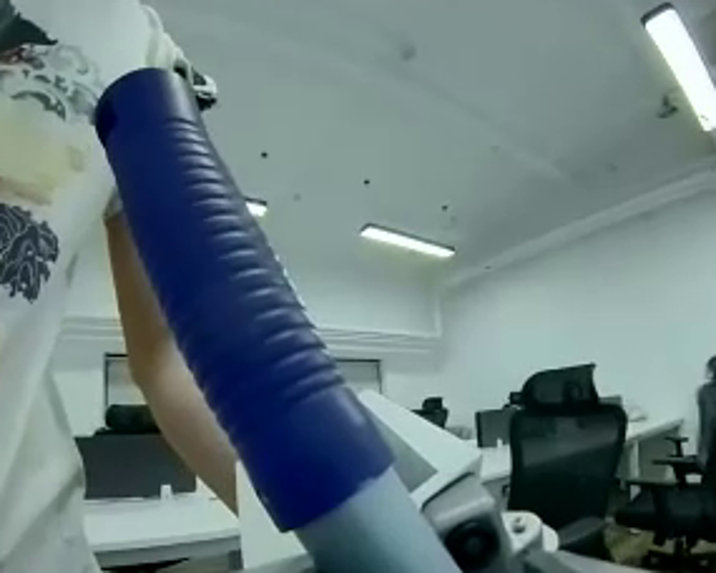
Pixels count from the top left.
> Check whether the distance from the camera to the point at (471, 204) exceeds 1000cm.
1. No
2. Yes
1.
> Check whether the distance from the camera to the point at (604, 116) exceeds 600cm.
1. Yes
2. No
2.
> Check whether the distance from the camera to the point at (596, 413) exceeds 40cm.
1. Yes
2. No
1.
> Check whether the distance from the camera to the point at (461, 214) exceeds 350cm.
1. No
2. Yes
2.
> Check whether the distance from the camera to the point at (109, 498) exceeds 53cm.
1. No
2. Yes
2.
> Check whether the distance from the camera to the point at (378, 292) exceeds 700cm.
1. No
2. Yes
1.
